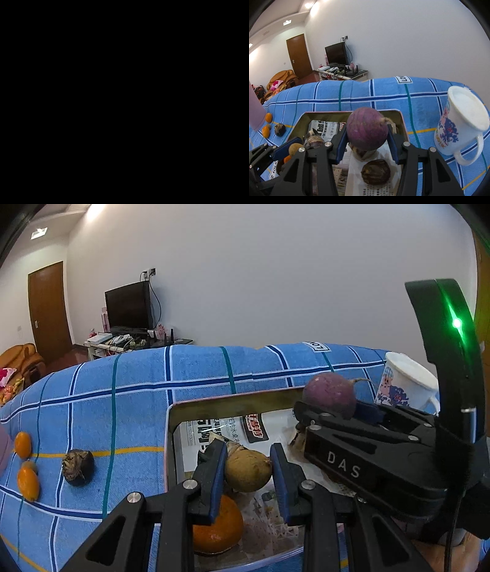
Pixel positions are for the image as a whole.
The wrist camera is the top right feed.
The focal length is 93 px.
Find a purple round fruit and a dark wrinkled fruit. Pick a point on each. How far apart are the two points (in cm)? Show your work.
Purple round fruit: at (367, 131), depth ≈ 8.3 cm
Dark wrinkled fruit: at (376, 172), depth ≈ 9.2 cm
Gap in the image plane ≈ 6.1 cm
Depth gap = 9.2 − 8.3 = 0.9 cm
Straight-line distance = √(gap in the image plane² + depth gap²) = √(6.1² + 0.9²) = 6.2 cm
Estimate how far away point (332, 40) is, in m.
1.657
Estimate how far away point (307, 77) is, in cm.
337.5
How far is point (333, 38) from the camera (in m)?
1.595
